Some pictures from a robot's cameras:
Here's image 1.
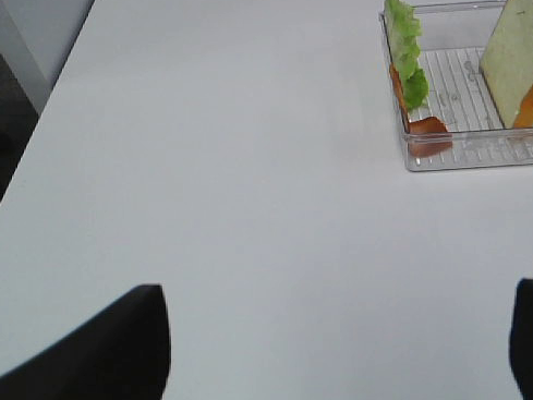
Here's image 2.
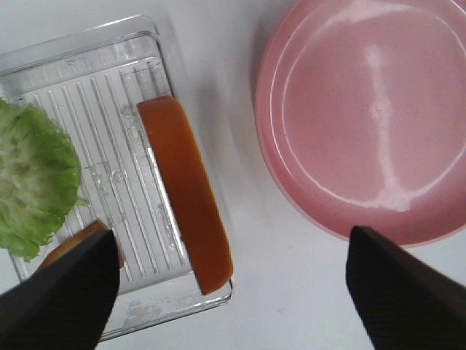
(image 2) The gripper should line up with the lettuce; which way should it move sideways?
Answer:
Left
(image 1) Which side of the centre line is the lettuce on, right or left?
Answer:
Right
